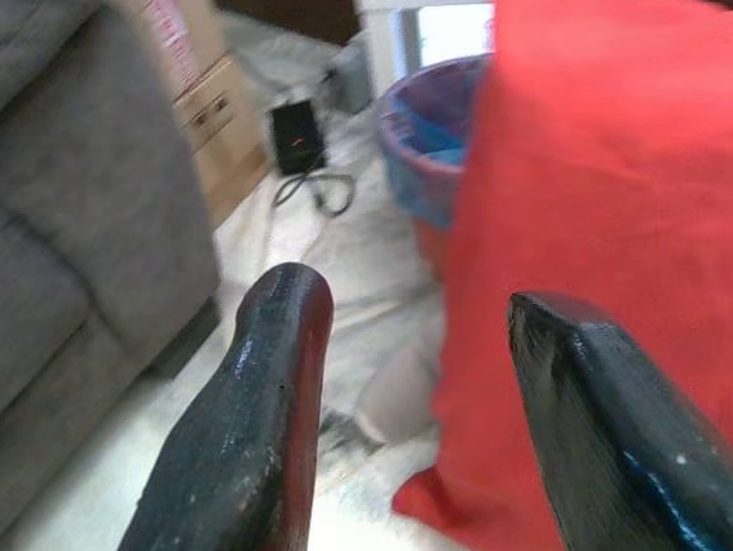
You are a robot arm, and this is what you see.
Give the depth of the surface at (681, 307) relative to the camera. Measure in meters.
0.278 meters
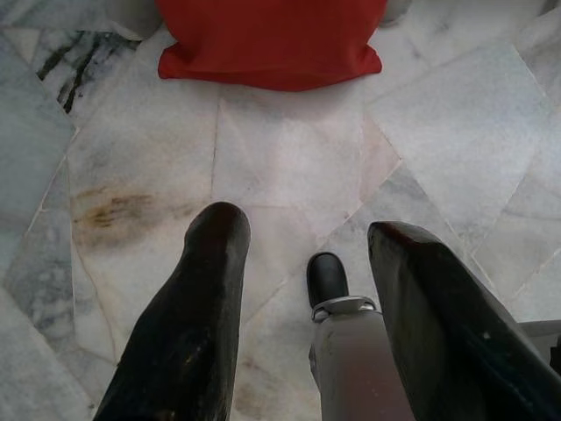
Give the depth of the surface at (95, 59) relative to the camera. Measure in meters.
0.664 meters
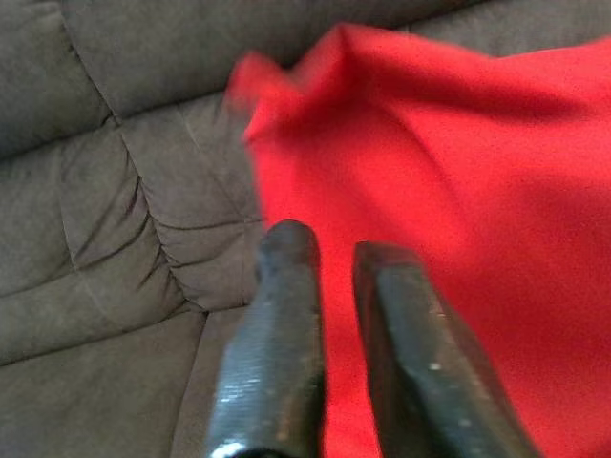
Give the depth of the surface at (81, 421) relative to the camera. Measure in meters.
0.512 meters
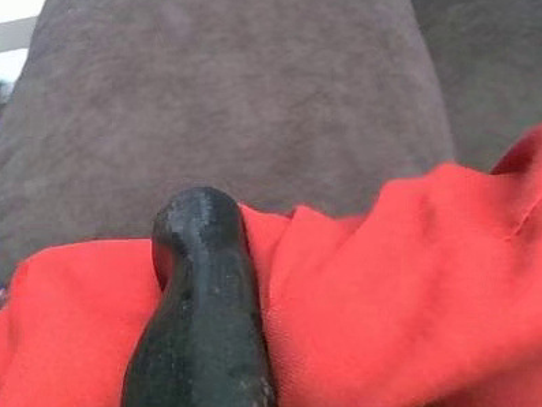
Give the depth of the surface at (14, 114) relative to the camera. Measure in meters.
0.279 meters
